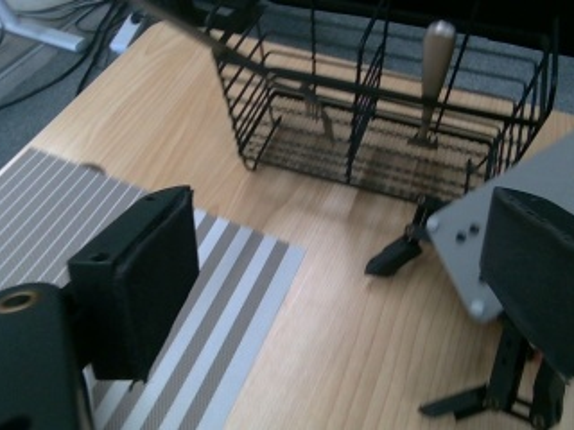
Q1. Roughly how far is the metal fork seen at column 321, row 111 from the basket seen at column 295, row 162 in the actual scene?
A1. approx. 54 mm

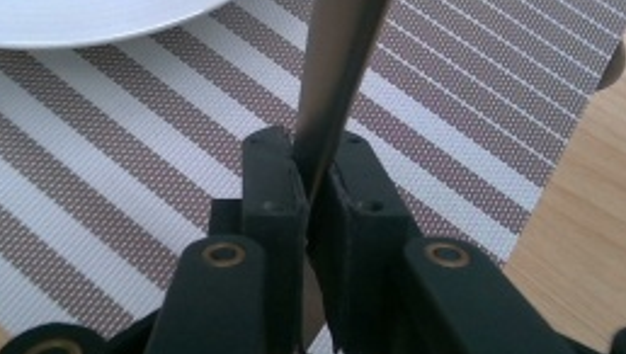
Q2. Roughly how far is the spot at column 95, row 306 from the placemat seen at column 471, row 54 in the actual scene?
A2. approx. 171 mm

